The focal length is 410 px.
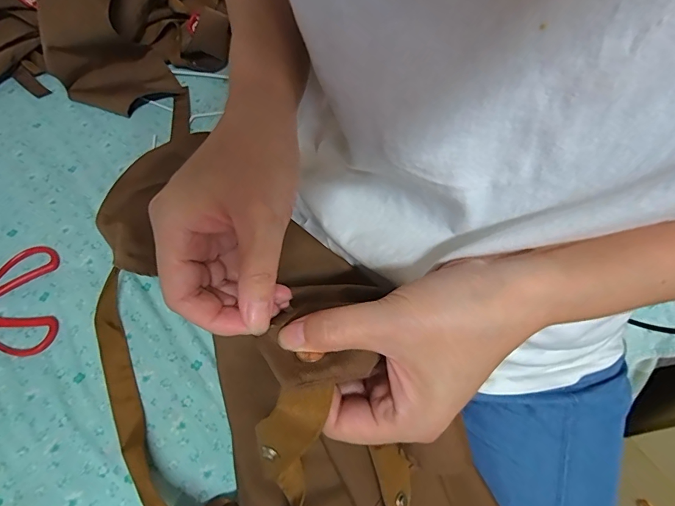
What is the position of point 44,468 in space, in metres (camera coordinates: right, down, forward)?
(-0.278, 0.205, 0.370)

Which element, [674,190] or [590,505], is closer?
[674,190]

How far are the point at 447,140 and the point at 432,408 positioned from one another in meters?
0.128

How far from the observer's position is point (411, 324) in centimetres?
18.7

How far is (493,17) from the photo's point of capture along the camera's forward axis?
16.6 cm

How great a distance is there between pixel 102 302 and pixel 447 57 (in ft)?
1.363

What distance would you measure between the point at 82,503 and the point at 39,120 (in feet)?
1.827

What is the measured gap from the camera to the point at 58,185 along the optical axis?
548 mm

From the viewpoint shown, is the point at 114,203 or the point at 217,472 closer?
the point at 217,472

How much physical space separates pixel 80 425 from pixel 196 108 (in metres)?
0.471

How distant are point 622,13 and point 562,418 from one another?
1.179 feet

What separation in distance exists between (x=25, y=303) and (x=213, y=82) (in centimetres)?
43.4

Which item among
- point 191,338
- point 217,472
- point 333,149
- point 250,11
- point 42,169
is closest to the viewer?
point 250,11

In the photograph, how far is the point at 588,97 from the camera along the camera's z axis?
174 mm

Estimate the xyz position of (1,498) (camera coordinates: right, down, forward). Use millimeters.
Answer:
(-310, 227, 355)

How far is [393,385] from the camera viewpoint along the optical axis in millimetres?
197

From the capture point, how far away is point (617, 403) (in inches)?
16.36

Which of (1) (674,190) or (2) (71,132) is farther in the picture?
(2) (71,132)

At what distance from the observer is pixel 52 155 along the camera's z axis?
0.576 metres

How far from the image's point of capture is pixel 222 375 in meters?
0.399

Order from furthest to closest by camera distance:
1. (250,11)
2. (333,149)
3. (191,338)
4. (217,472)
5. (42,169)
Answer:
(42,169) → (191,338) → (217,472) → (333,149) → (250,11)

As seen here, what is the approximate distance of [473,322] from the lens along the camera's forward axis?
0.184m

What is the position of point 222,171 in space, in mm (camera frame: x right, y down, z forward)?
(-55, -39, 193)
